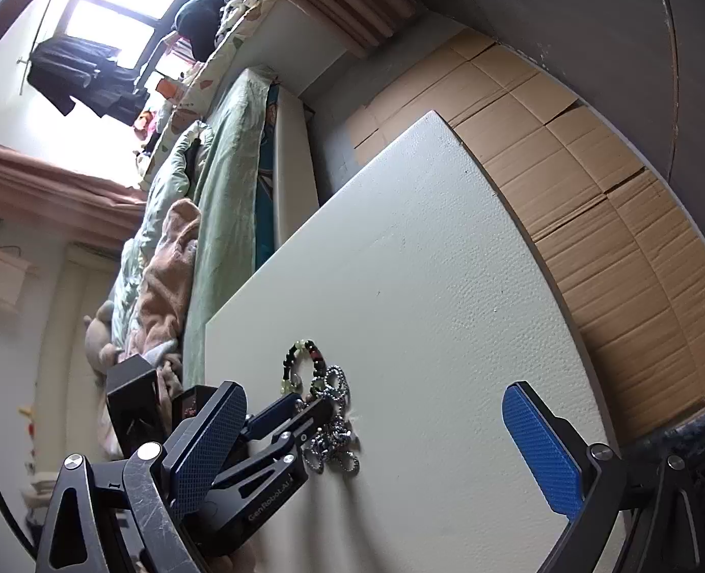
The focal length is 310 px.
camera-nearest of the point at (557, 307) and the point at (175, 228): point at (557, 307)
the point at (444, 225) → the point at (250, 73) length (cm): 142.9
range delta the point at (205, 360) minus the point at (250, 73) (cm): -70.7
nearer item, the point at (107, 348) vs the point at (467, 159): point at (467, 159)
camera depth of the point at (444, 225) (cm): 19.2
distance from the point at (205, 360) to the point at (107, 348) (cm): 132.5
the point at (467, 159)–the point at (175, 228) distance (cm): 69.8
